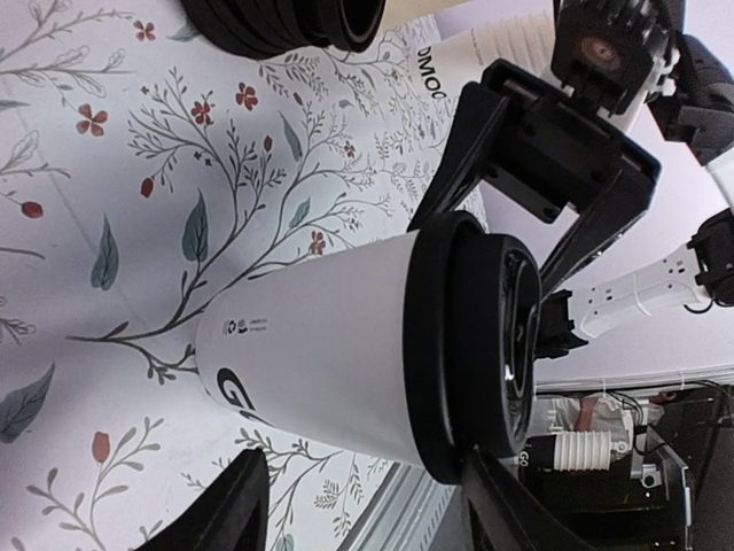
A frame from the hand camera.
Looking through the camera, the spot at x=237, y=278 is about 7.0 inches away.
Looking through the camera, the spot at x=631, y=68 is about 3.7 inches away.
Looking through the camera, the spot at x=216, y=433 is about 6.0 inches away.
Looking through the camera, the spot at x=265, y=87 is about 8.1 inches away.
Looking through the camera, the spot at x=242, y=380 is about 5.0 inches away.
